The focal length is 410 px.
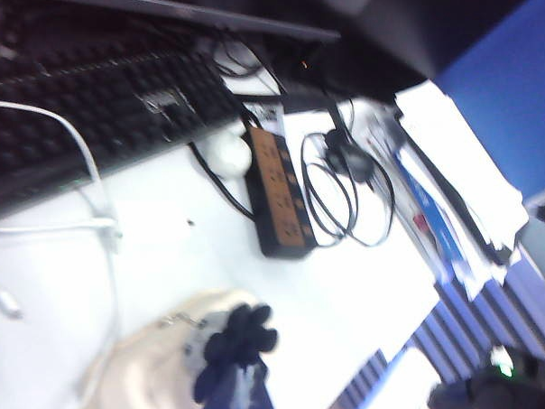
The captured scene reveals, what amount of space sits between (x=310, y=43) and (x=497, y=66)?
0.446 m

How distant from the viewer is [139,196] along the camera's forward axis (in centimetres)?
45.2

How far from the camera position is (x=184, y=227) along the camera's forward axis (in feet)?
1.403

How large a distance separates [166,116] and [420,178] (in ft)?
1.490

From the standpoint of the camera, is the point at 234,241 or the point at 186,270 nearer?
the point at 186,270

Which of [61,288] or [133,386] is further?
[61,288]

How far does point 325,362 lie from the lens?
486mm

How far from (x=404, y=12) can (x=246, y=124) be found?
0.326 meters

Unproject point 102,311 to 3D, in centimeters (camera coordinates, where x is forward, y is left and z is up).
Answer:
(36.8, 15.0, -9.5)

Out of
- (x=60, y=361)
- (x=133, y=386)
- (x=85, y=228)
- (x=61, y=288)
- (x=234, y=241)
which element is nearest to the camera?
(x=133, y=386)

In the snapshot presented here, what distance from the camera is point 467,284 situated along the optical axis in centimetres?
72.5

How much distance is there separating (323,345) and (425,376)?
0.188 m

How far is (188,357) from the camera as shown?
335mm

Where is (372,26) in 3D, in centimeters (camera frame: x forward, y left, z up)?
(67.1, -16.3, 29.1)

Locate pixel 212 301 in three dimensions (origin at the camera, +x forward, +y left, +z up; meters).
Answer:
(0.395, 0.058, -0.093)

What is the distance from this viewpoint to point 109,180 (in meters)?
0.441

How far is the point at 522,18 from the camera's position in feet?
2.691

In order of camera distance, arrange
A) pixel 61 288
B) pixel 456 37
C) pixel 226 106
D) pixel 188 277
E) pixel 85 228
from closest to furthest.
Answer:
pixel 61 288, pixel 85 228, pixel 188 277, pixel 226 106, pixel 456 37

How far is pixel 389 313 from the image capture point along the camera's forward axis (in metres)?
0.604

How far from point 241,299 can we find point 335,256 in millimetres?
232

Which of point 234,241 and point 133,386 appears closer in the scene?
point 133,386

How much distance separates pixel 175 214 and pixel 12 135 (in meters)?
0.156

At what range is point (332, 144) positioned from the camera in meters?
0.704
